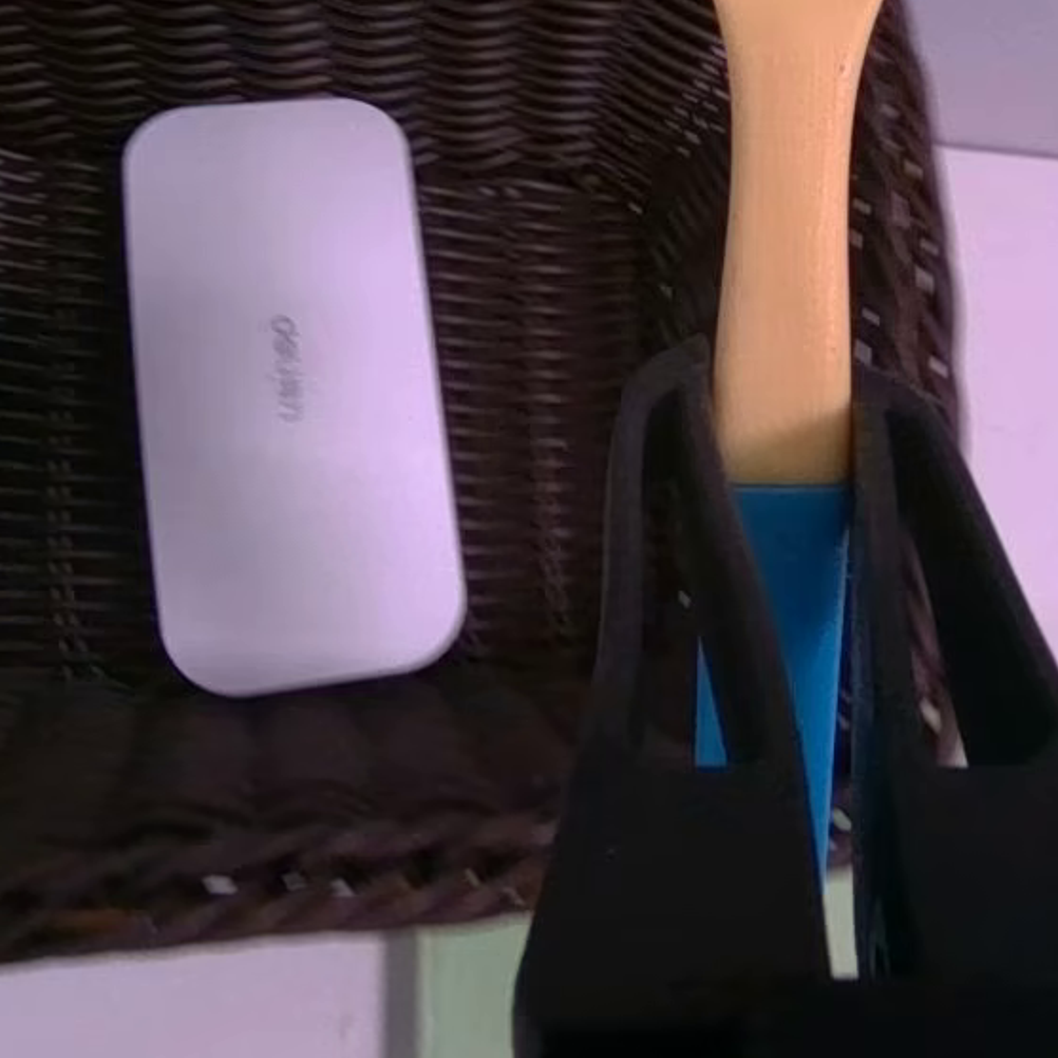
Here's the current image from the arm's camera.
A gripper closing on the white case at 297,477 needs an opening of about 0.063 m.
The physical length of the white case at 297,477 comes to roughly 0.134 m.
